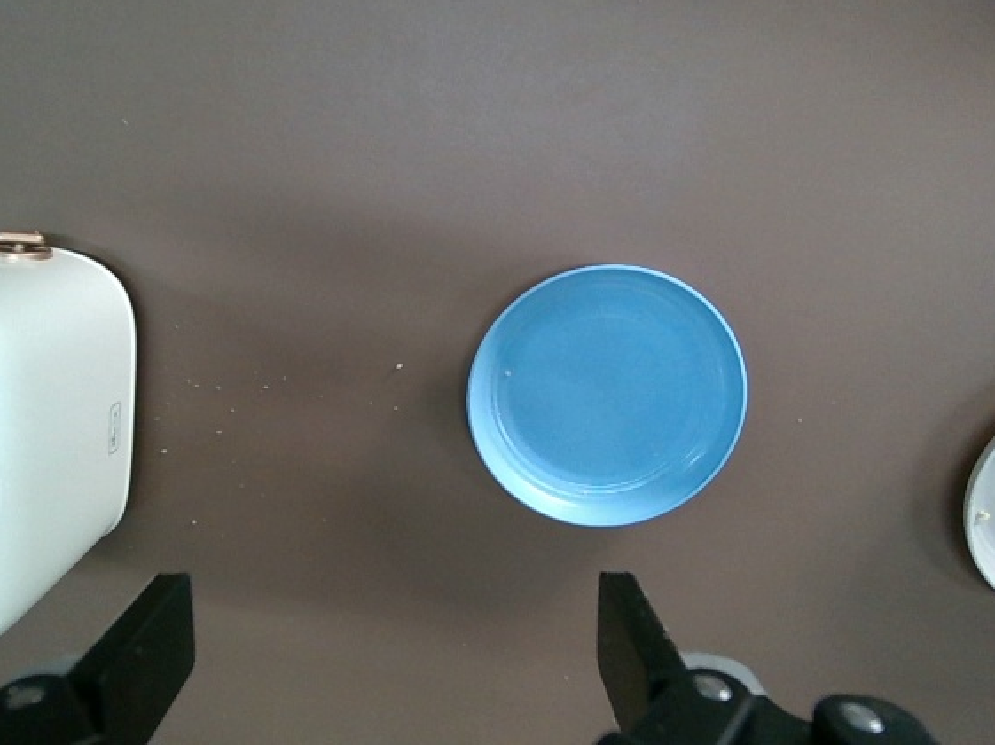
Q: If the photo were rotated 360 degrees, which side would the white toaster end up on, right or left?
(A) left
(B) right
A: (A) left
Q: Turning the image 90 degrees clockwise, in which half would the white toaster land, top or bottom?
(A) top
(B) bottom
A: (A) top
